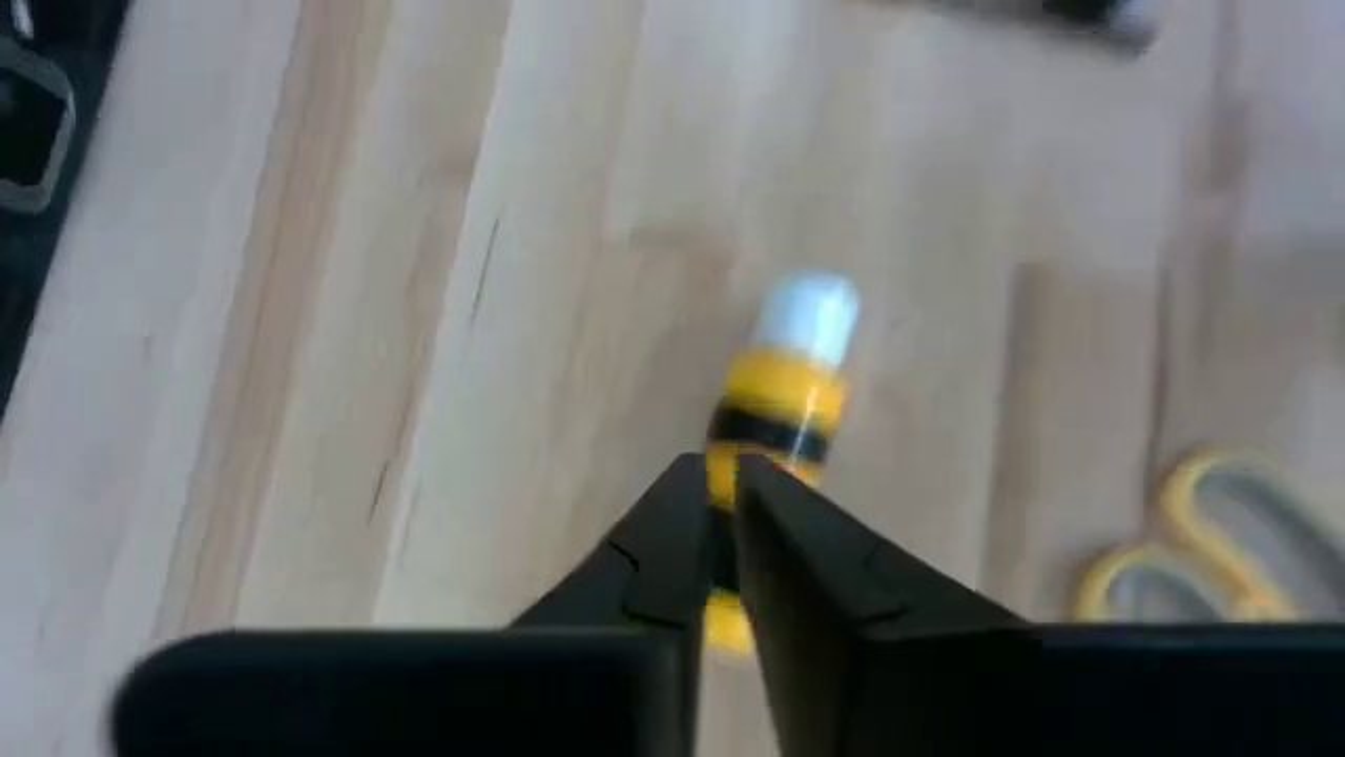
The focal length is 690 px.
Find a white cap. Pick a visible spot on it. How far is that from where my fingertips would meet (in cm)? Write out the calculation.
Where the fingertips would meet: at (732, 493), depth ~ 10.9 cm
White cap: at (810, 314), depth ~ 18.6 cm
Ahead = object depth - fingertip depth = 18.6 - 10.9 = 7.7 cm
Right of the fingertips ~ 2.8 cm
Down from the fingertips ~ -3.5 cm
Total distance = sqrt(ahead**2 + right**2 + down**2) = sqrt(7.7**2 + 2.8**2 + (-3.5)**2) = 8.9 cm
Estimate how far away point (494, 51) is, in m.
0.235
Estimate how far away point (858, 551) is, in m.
0.072
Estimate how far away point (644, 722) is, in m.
0.041
